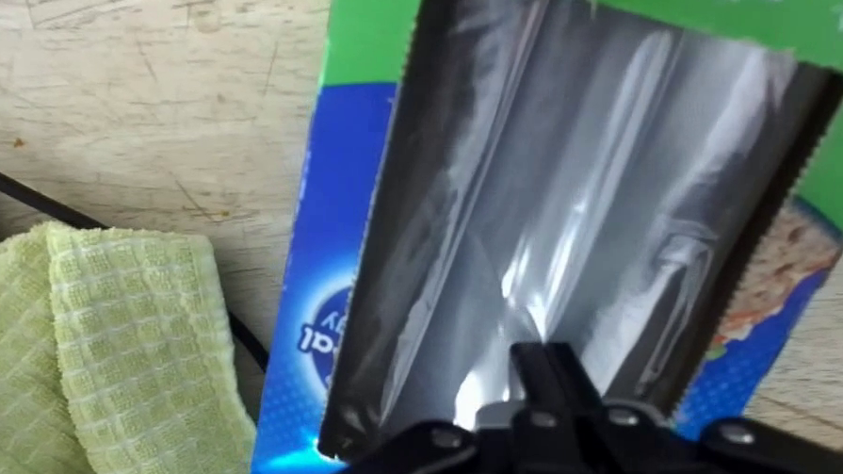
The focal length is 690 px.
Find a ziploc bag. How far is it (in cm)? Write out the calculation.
Location: (578, 168)
Edge pixels: (373, 205), (731, 295)
Span in pixels = sqrt((731 - 373)**2 + (295 - 205)**2) = 369 px
Real span ~ 8.7 cm
Depth = focal length * real span / span in pixels = 690 * 8.7 / 369 = 16.3 cm
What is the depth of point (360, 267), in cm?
17.5
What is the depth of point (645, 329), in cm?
17.0
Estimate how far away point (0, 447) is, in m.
0.252
